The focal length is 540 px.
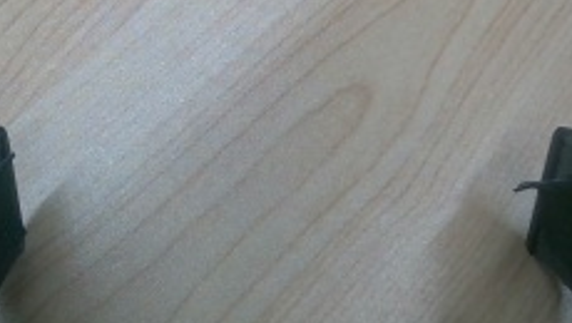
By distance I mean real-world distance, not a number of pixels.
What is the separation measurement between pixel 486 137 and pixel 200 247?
59 millimetres

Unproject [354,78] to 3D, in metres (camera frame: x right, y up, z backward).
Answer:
(0.014, 0.017, -0.111)

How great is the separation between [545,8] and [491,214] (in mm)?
51

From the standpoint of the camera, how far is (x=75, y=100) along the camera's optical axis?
104mm

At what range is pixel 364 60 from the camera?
113 millimetres

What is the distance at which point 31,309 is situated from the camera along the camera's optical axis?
0.088 meters

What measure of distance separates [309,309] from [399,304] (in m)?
0.015

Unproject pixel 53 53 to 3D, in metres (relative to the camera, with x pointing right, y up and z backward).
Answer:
(-0.048, 0.022, -0.107)

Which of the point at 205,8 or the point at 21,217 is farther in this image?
the point at 205,8

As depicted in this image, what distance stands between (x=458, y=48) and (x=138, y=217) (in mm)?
74

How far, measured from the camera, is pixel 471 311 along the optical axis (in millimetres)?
95

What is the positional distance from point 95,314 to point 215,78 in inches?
1.98

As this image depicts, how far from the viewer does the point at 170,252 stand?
0.309 feet

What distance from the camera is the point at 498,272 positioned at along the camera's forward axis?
0.098 meters

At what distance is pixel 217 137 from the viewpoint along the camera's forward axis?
10.3 cm

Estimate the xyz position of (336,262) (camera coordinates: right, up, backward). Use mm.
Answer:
(9, -18, -96)

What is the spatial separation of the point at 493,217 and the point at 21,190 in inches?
3.43

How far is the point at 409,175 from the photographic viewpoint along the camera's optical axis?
10.4 cm

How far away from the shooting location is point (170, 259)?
9.4 cm
